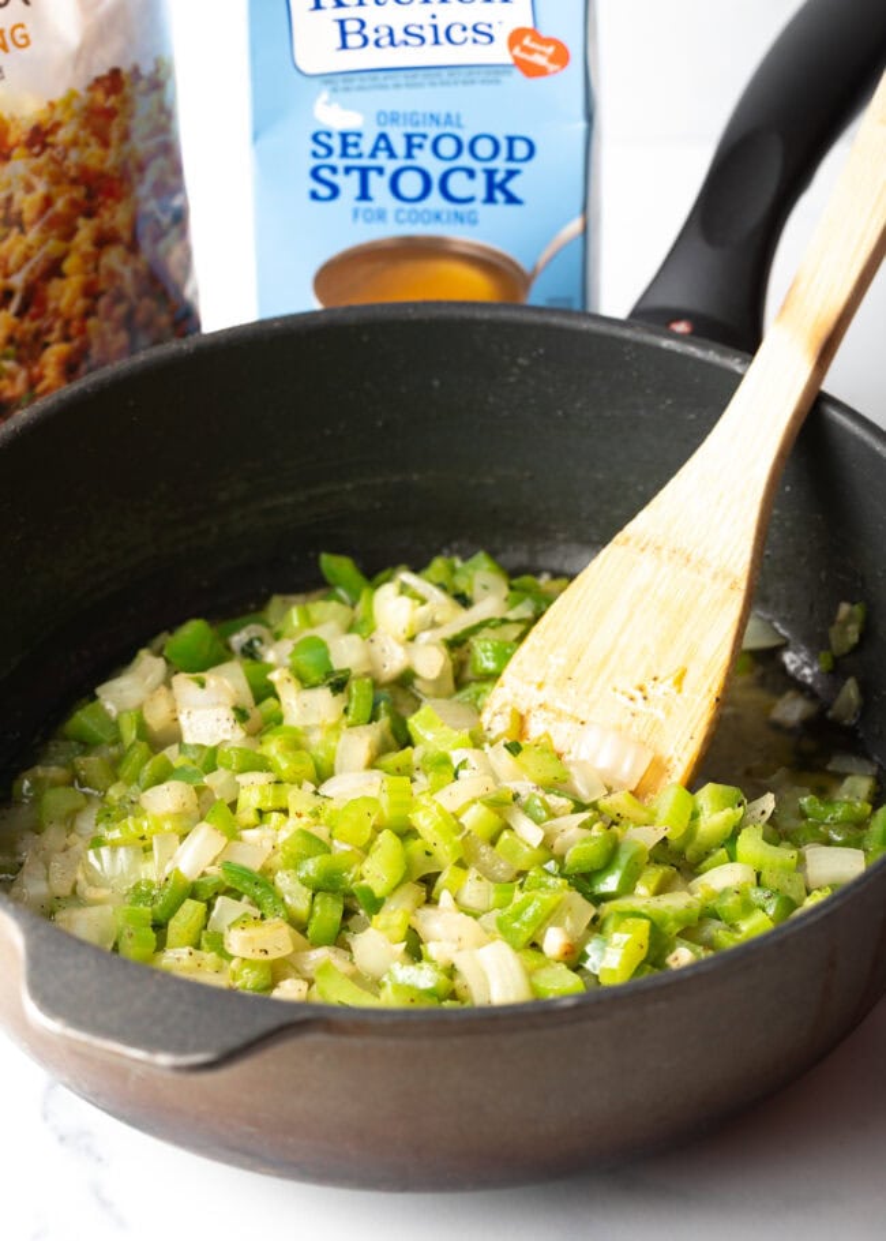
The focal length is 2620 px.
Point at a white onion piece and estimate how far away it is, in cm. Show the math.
Location: (611, 754)
Edge pixels: (577, 737), (642, 772)
Apparent size = sqrt((642 - 577)**2 + (772 - 737)**2) = 74 px
Physical size ~ 2.1 cm
Depth = focal length * physical size / apparent size = 2620 * 2.1 / 74 = 74.4 cm
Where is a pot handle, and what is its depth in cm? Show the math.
Location: (139, 1004)
Edge pixels: (0, 947), (322, 1026)
Apparent size = sqrt((322 - 0)**2 + (1026 - 947)**2) = 332 px
Physical size ~ 7.1 cm
Depth = focal length * physical size / apparent size = 2620 * 7.1 / 332 = 56.0 cm
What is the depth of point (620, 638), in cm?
74.2
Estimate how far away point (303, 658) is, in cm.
77.3
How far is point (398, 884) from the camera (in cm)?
68.1
